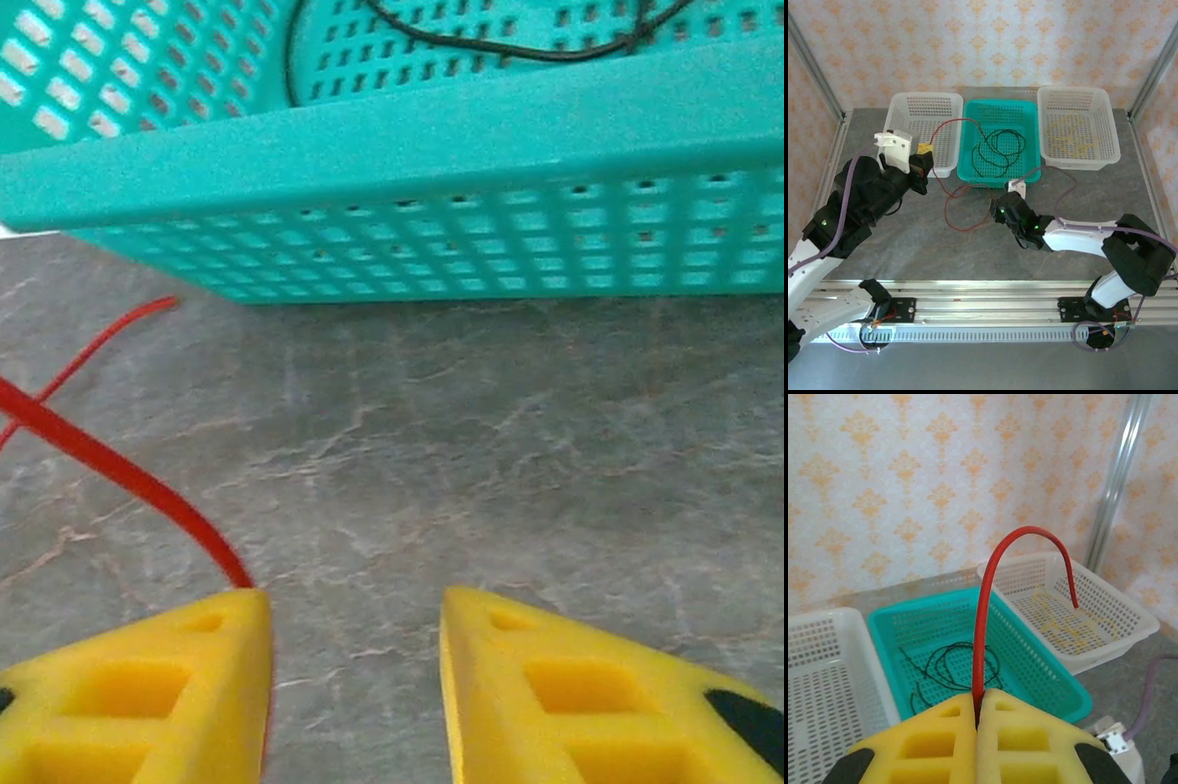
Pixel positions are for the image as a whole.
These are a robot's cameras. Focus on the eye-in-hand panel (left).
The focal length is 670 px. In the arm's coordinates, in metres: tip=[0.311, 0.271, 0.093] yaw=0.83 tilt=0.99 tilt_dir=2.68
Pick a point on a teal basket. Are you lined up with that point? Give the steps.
Teal basket: pixel (536, 222)
Where the gripper would land, going straight down: (484, 656)
Error right in the picture: about 0.032 m
Error up in the picture: about 0.072 m
Picture right, in the arm's axes = (cos(yaw), sin(yaw)) = (cos(0.83), sin(0.83)) = (0.675, 0.738)
Picture up, in the arm's axes = (-sin(yaw), cos(yaw)) = (-0.738, 0.675)
Move = error right * picture right + error up * picture up = 0.032 * (0.675, 0.738) + 0.072 * (-0.738, 0.675) = (-0.032, 0.072) m
Goal = tip + move = (0.311, 0.271) + (-0.032, 0.072) = (0.279, 0.343) m
Distance to move = sqrt((-0.032)^2 + 0.072^2) = 0.079 m
Lined up (within 0.02 m)? 0.079 >= 0.02, so no
